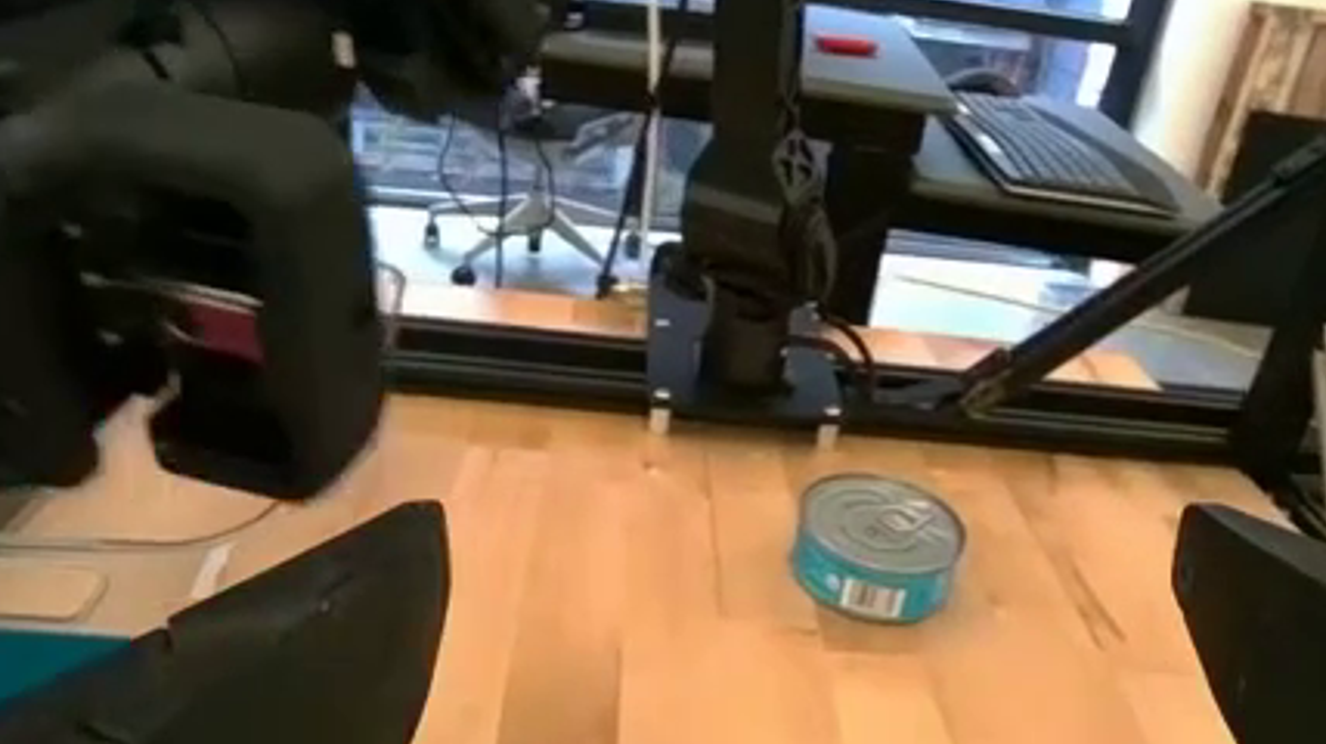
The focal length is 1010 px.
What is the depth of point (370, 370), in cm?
16.6
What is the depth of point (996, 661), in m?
0.488
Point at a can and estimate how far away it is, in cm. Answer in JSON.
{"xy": [875, 553], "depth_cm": 50.2}
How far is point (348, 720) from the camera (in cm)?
8.4
